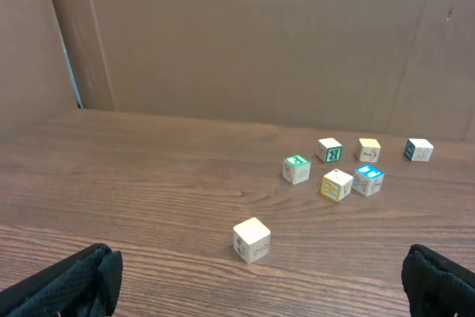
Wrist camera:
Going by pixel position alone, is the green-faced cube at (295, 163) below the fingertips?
No
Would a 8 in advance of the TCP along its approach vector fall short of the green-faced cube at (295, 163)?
Yes
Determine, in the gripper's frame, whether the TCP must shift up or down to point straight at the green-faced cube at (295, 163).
Down
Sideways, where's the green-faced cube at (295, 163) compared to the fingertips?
Right: 66 mm
